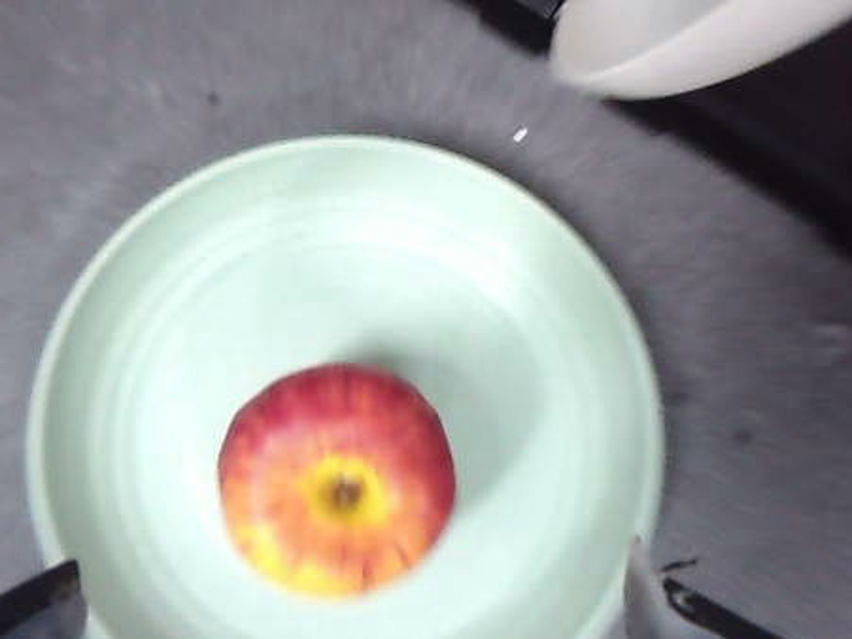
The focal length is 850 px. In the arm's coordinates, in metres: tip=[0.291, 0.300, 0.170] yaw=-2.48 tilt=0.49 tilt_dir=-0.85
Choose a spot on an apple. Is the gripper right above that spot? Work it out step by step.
Apple: at (339, 477)
Where the gripper would land: (369, 557)
Offset right in the image ~ -0.008 m
Offset up in the image ~ 0.022 m
Image right, in the arm's axes = (cos(yaw), sin(yaw)) = (cos(-2.48), sin(-2.48)) = (-0.789, -0.614)
Image up, in the arm's axes = (-sin(yaw), cos(yaw)) = (0.614, -0.789)
Move = offset right * image right + offset up * image up = -0.008 * (-0.789, -0.614) + 0.022 * (0.614, -0.789) = (0.020, -0.012) m
Target = tip + move = (0.291, 0.300) + (0.020, -0.012) = (0.311, 0.288) m
Length of the move = sqrt(0.020**2 + (-0.012)**2) = 0.023 m
Lined up (within 0.02 m)? 0.023 >= 0.02, so no
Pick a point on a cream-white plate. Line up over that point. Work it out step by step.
Cream-white plate: at (707, 16)
Where the gripper would land: (369, 557)
Offset right in the image ~ 0.065 m
Offset up in the image ~ 0.110 m
Image right, in the arm's axes = (cos(yaw), sin(yaw)) = (cos(-2.48), sin(-2.48)) = (-0.789, -0.614)
Image up, in the arm's axes = (-sin(yaw), cos(yaw)) = (0.614, -0.789)
Move = offset right * image right + offset up * image up = 0.065 * (-0.789, -0.614) + 0.110 * (0.614, -0.789) = (0.016, -0.127) m
Target = tip + move = (0.291, 0.300) + (0.016, -0.127) = (0.307, 0.173) m
Length of the move = sqrt(0.016**2 + (-0.127)**2) = 0.128 m
Lined up before moving (within 0.02 m)? 0.128 >= 0.02, so no
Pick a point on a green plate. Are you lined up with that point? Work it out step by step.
Green plate: at (180, 292)
Where the gripper would land: (369, 557)
Offset right in the image ~ -0.066 m
Offset up in the image ~ 0.087 m
Image right, in the arm's axes = (cos(yaw), sin(yaw)) = (cos(-2.48), sin(-2.48)) = (-0.789, -0.614)
Image up, in the arm's axes = (-sin(yaw), cos(yaw)) = (0.614, -0.789)
Move = offset right * image right + offset up * image up = -0.066 * (-0.789, -0.614) + 0.087 * (0.614, -0.789) = (0.105, -0.028) m
Target = tip + move = (0.291, 0.300) + (0.105, -0.028) = (0.396, 0.272) m
Length of the move = sqrt(0.105**2 + (-0.028)**2) = 0.109 m
Lined up (within 0.02 m)? 0.109 >= 0.02, so no
